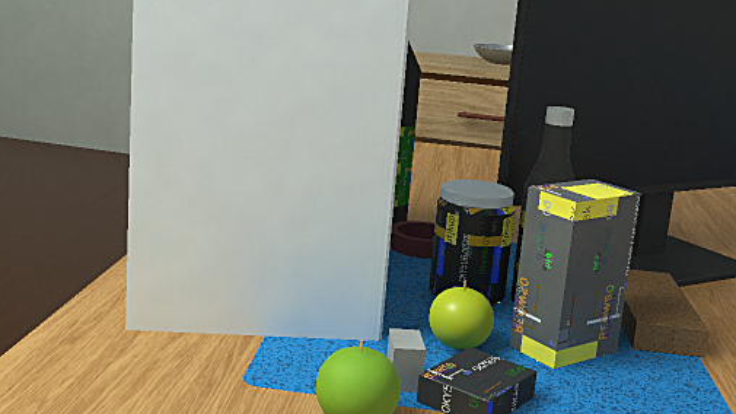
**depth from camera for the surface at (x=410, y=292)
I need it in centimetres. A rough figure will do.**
112

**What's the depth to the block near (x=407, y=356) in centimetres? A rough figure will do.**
86

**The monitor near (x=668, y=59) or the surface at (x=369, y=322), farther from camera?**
monitor near (x=668, y=59)

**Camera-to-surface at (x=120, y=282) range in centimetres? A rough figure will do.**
107

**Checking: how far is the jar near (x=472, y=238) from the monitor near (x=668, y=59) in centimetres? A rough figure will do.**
38

